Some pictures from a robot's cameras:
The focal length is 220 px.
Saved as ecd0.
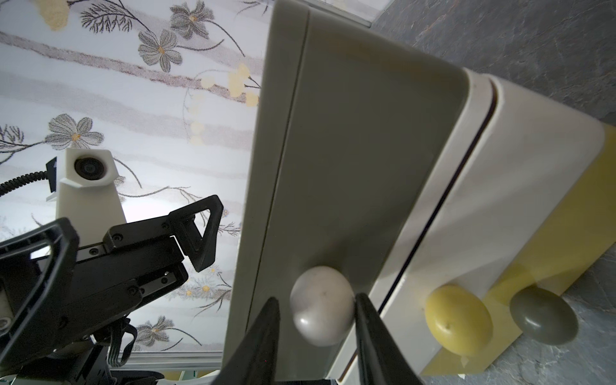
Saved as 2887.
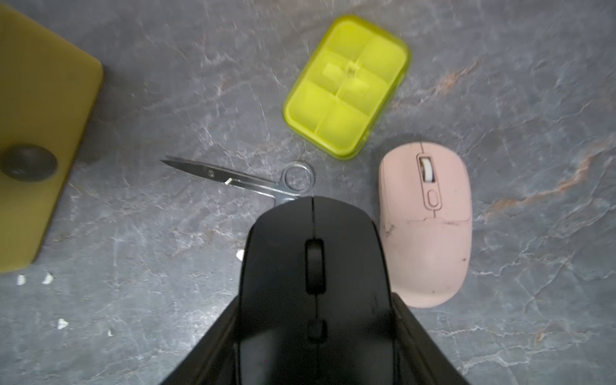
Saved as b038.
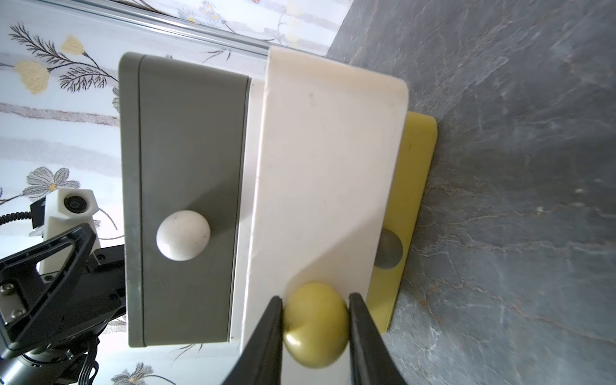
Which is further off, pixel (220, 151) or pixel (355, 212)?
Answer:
pixel (220, 151)
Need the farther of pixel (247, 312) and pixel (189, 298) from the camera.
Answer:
pixel (189, 298)
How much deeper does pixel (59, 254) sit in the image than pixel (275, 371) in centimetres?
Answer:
8.5 centimetres
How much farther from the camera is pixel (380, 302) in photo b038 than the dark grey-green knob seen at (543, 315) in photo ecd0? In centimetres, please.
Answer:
7.1 centimetres
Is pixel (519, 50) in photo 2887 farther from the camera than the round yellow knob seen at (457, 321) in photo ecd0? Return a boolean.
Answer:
true
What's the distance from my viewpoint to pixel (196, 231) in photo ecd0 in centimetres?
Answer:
22.6 centimetres
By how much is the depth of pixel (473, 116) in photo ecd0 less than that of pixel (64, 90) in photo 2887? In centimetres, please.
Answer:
11.0 centimetres
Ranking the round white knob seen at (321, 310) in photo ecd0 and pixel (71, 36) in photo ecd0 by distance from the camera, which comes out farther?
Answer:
pixel (71, 36) in photo ecd0
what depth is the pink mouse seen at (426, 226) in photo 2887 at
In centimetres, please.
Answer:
13.5 centimetres
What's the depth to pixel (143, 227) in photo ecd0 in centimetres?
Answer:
20.0 centimetres
